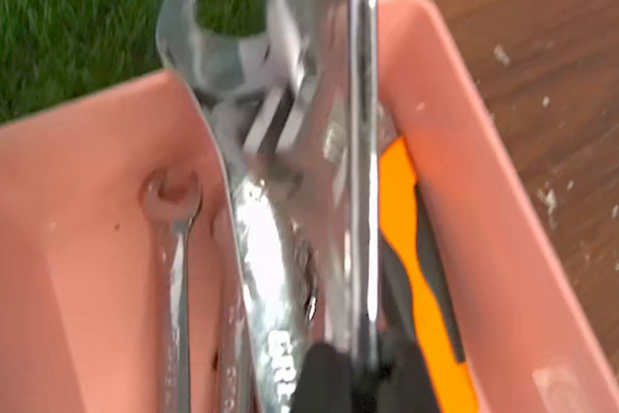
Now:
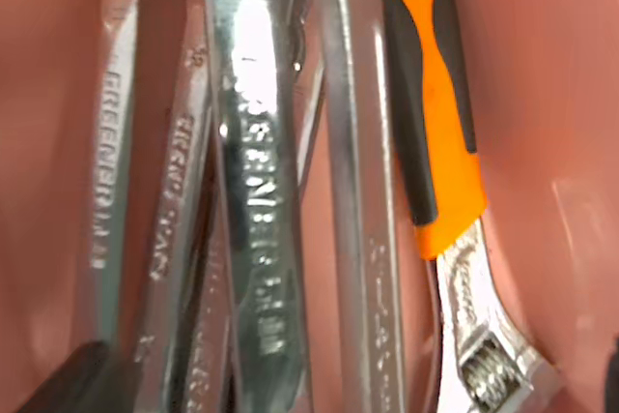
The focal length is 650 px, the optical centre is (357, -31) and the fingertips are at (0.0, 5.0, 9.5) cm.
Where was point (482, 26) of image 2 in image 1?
[456, 252]
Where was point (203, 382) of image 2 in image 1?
out of view
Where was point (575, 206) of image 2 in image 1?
[555, 393]
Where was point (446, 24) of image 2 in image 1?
[428, 257]
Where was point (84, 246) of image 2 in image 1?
out of view
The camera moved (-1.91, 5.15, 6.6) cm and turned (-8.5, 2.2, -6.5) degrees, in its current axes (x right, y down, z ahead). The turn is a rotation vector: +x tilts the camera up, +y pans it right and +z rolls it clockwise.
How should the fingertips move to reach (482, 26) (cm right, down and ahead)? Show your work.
Match in image 1: (456, 252)
Lens distortion: small, but non-square pixels can throw off triangulation
Estimated depth ≈ 20.1 cm
Right of the camera = (x - centre x) * depth / focal length = (482 - 357) * 20.1 / 650 = 3.9 cm
Down from the camera = (y - centre y) * depth / focal length = (26 - (-31)) * 20.1 / 650 = 1.8 cm
Offset = (right, down, depth) - fingertips = (3.9, 1.8, 20.1) - (0.0, 5.0, 9.5) = (3.9, -3.2, 10.6) cm
Between the fingers? no
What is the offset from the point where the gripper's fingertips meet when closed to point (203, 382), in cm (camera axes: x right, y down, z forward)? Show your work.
Match in image 1: out of view, so can't triangulate
Estimated depth ≈ 15.8 cm
Right of the camera ≈ -3.8 cm
Down from the camera ≈ 9.4 cm
Offset = (right, down, depth) - fingertips = (-3.8, 9.4, 15.8) - (0.0, 5.0, 9.5) = (-3.8, 4.4, 6.3) cm
Between the fingers? no
